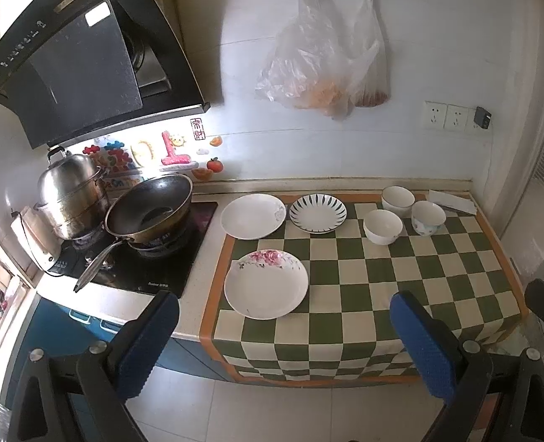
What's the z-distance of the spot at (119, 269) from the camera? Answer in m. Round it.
Approximately 0.70 metres.
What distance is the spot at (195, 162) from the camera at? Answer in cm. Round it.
Approximately 88 centimetres.
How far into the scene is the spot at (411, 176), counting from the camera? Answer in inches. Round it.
Approximately 32 inches.
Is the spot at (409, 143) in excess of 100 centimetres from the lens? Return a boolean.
False
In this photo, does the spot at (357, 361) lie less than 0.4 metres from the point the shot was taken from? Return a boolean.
False
